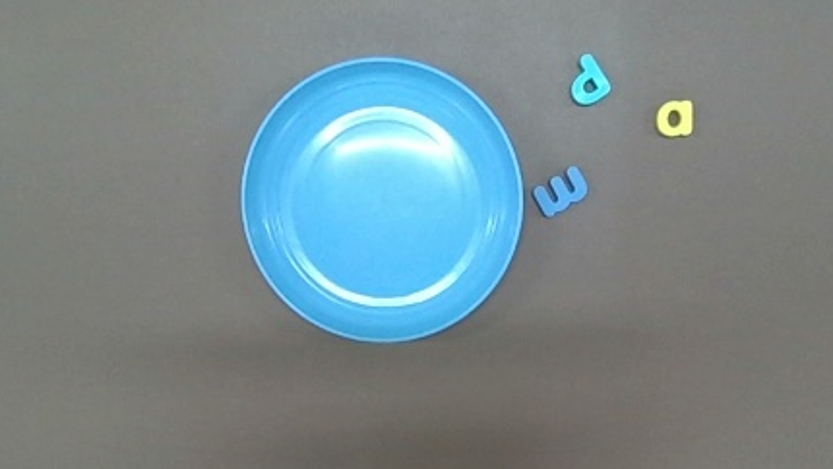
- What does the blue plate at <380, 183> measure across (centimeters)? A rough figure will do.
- Around 20cm.
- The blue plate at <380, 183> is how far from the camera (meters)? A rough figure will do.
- Around 0.54m.
